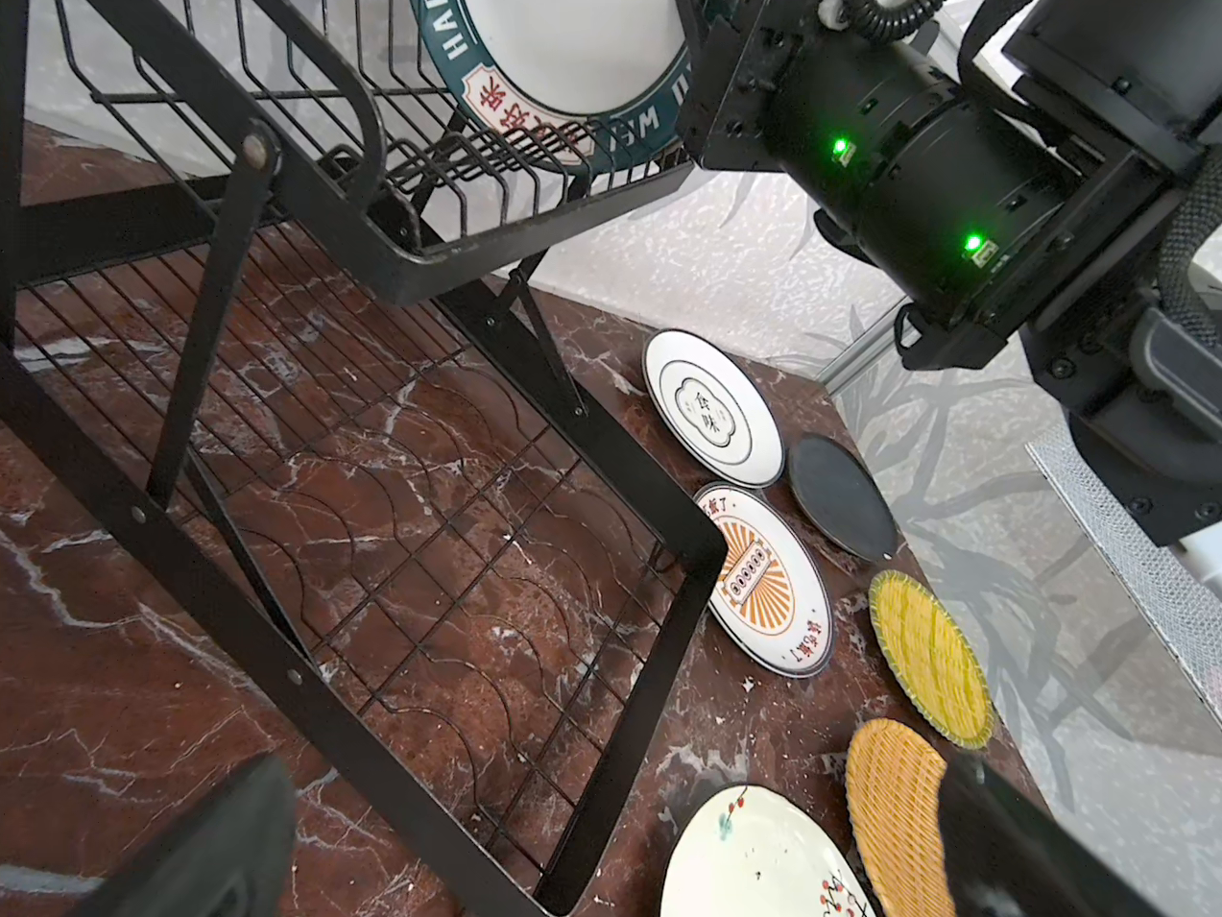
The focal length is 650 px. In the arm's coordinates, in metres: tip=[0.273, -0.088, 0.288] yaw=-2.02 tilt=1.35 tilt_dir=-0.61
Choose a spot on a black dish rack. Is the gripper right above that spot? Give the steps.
Black dish rack: at (285, 515)
Spot straight below the gripper: below the image
Offset right in the image: about -0.052 m
Offset up in the image: about 0.211 m
Image right, in the arm's axes = (cos(yaw), sin(yaw)) = (cos(-2.02), sin(-2.02)) = (-0.434, -0.901)
Image up, in the arm's axes = (-sin(yaw), cos(yaw)) = (0.901, -0.434)
Move = offset right * image right + offset up * image up = -0.052 * (-0.434, -0.901) + 0.211 * (0.901, -0.434) = (0.213, -0.045) m
New position = tip + move = (0.273, -0.088) + (0.213, -0.045) = (0.486, -0.133) m
Distance to move = sqrt(0.213^2 + (-0.045)^2) = 0.218 m
Lined up (within 0.02 m)? 0.218 >= 0.02, so no
